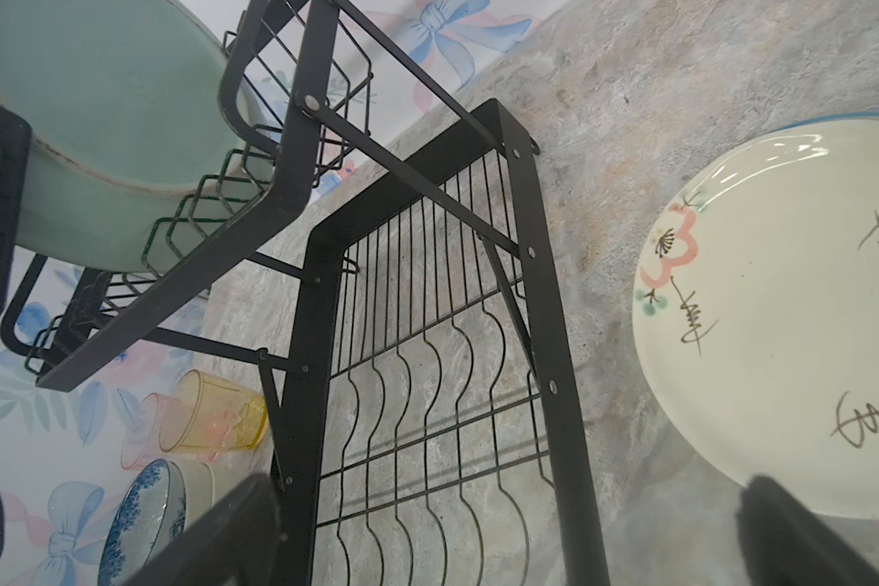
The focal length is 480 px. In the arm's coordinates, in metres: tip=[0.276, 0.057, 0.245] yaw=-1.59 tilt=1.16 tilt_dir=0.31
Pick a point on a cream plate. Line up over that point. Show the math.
Cream plate: at (877, 303)
Going straight down, the gripper lands at: (774, 539)
Gap right in the picture: about 0.082 m
Gap up in the picture: about 0.098 m
Picture right, in the arm's axes = (cos(yaw), sin(yaw)) = (cos(-1.59), sin(-1.59)) = (-0.019, -1.000)
Picture up, in the arm's axes = (-sin(yaw), cos(yaw)) = (1.000, -0.019)
Move = gap right * picture right + gap up * picture up = 0.082 * (-0.019, -1.000) + 0.098 * (1.000, -0.019) = (0.096, -0.084) m
New position = tip + move = (0.276, 0.057) + (0.096, -0.084) = (0.372, -0.027) m
Distance to move = sqrt(0.096^2 + (-0.084)^2) = 0.128 m
Lined up to begin with (within 0.02 m)? 0.128 >= 0.02, so no
